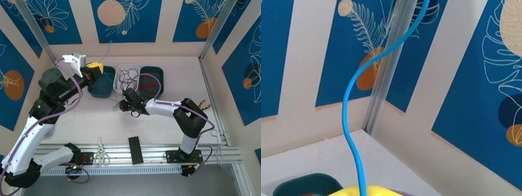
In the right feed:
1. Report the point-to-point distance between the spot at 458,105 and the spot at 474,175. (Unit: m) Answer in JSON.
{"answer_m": 0.213}
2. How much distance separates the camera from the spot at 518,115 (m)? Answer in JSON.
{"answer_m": 0.753}
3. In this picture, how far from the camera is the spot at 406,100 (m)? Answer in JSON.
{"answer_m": 0.968}
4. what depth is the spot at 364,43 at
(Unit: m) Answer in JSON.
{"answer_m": 0.852}
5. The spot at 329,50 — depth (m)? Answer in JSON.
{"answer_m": 0.757}
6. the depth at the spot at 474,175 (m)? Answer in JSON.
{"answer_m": 0.846}
